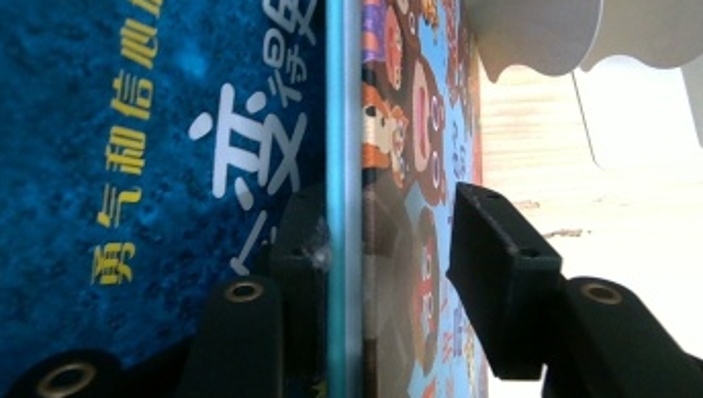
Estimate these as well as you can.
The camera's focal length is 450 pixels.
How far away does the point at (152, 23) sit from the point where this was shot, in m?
Estimated at 0.079 m.
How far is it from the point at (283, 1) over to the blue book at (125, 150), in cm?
Around 6.1 cm, point to point.
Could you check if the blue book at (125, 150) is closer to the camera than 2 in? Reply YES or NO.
NO
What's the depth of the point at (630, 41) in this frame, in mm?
It's roughly 269 mm from the lens.
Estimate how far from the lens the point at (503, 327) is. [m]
About 0.075 m.
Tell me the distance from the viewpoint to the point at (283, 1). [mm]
113 mm from the camera.
